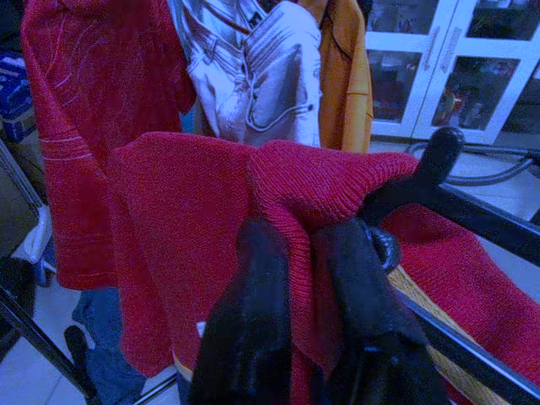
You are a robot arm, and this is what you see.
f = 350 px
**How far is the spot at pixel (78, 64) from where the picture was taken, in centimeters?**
31.7 cm

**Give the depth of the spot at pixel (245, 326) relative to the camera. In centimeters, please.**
6.0 cm

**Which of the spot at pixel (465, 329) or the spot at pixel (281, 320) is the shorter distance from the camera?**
the spot at pixel (281, 320)

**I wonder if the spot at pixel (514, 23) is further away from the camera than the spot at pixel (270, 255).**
yes

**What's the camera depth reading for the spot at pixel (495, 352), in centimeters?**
11.2 cm

